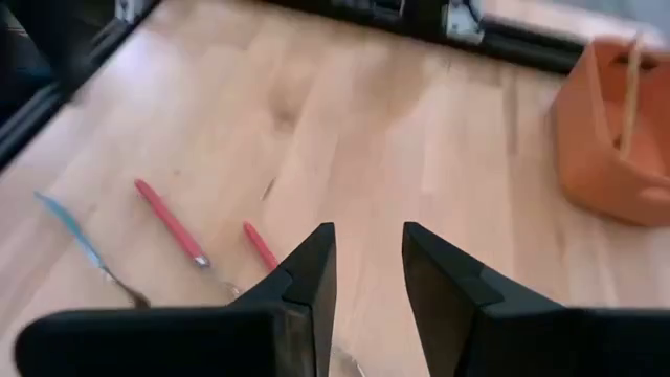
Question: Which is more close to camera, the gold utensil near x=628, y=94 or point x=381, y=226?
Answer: point x=381, y=226

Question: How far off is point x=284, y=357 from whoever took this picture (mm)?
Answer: 42 millimeters, roughly.

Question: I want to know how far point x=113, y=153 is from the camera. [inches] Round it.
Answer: Depth: 13 inches.

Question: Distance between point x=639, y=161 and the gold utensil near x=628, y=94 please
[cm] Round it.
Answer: My estimate is 8 centimeters.

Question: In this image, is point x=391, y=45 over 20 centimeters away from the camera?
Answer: yep

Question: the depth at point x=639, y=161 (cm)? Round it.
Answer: Roughly 40 centimeters.

